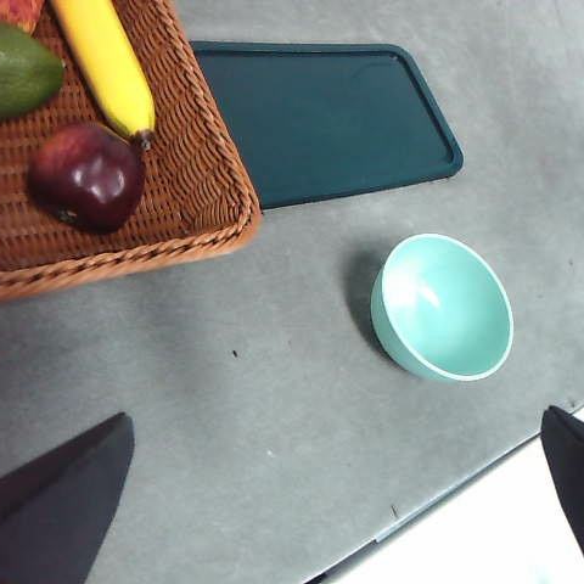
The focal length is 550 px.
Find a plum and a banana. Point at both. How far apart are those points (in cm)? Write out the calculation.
Plum: pixel (88, 175), depth ≈ 32.1 cm
Banana: pixel (105, 62), depth ≈ 37.8 cm
Offset across the image ≈ 9.0 cm
Depth offset = 37.8 - 32.1 = 5.7 cm
Straight-line distance = sqrt(offset across the image^2 + depth offset^2) = sqrt(9.0^2 + 5.7^2) = 10.7 cm
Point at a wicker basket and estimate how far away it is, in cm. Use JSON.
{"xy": [203, 183], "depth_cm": 38.7}
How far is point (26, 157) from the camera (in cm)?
36.7
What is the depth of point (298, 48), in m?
0.54
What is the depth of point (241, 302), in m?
0.41
